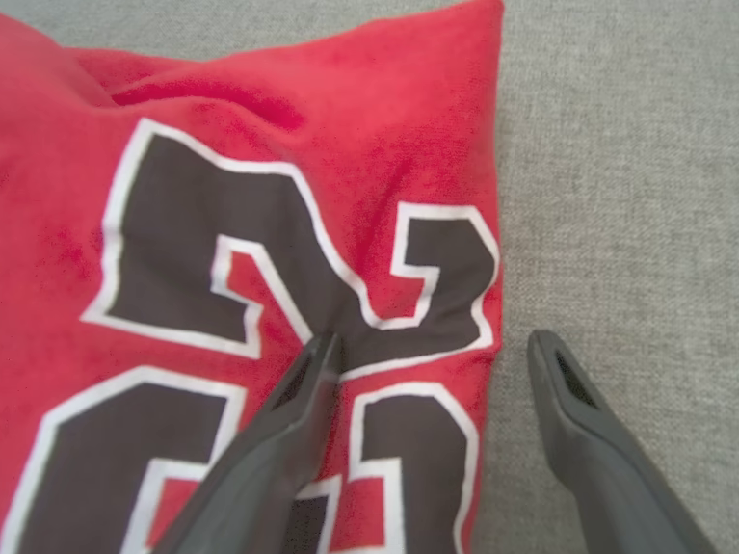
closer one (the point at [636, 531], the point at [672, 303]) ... point at [636, 531]
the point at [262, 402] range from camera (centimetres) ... 9.7
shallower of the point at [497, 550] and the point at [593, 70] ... point at [497, 550]
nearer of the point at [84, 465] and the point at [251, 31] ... point at [84, 465]
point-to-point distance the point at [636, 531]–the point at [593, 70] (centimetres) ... 13.1
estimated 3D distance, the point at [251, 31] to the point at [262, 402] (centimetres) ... 15.6
